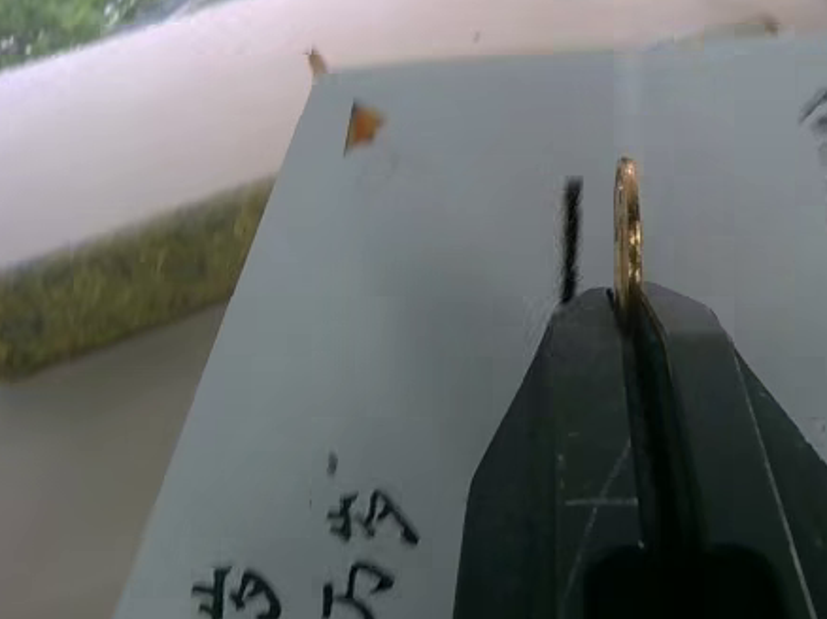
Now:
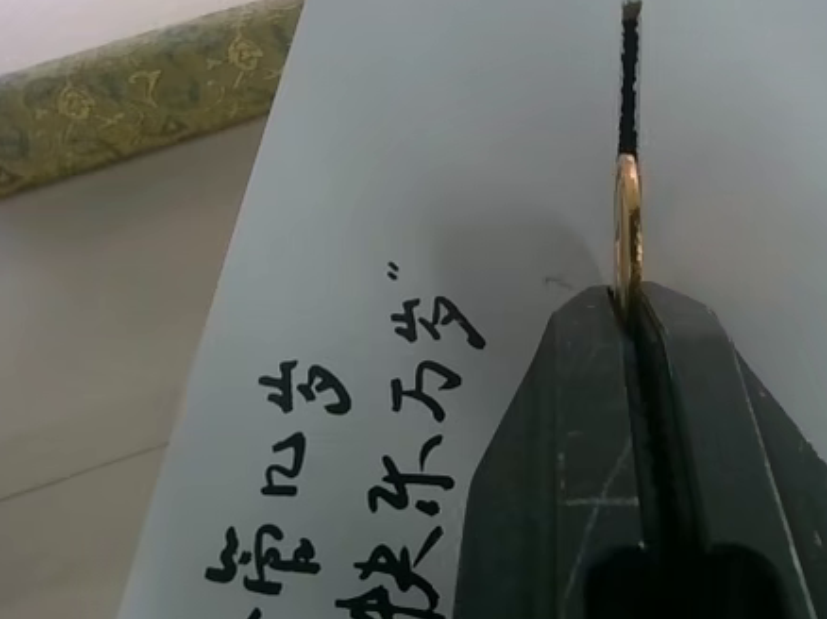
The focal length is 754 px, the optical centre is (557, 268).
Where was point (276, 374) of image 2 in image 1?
[209, 582]
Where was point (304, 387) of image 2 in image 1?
[236, 595]
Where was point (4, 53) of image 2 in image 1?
[30, 239]
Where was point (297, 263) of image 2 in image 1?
[240, 459]
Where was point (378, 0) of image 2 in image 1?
[335, 193]
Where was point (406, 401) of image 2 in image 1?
[337, 607]
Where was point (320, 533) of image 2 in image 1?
out of view
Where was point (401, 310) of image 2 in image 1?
[337, 507]
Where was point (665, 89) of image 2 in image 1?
[602, 266]
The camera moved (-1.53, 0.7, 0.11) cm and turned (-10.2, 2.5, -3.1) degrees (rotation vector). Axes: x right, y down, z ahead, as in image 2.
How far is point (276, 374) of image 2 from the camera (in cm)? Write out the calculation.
In image 1: (209, 582)
Lens distortion: small
With the camera's turn undone = (209, 582) rotated by (10.2, -2.5, 3.1) degrees = (176, 420)
Disparity in x = 176 - 276 = -100 px
Pixels from centre = 176 - 557 = -381 px
Depth = (focal length * move right - pixels from centre * move ahead) / disparity = (754 * (-1.53) - (-381) * 0.11) / (-100) = (-1153.62 - (-41.91)) / (-100) = -1111.71 / (-100) = 11.1 cm
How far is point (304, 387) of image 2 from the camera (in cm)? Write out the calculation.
In image 1: (236, 595)
Lens distortion: small
With the camera's turn undone = (236, 595) rotated by (10.2, -2.5, 3.1) degrees = (203, 433)
Disparity in x = 203 - 304 = -101 px
Pixels from centre = 203 - 557 = -354 px
Depth = (focal length * move right - pixels from centre * move ahead) / disparity = (754 * (-1.53) - (-354) * 0.11) / (-101) = (-1153.62 - (-38.94)) / (-101) = -1114.68 / (-101) = 11.0 cm
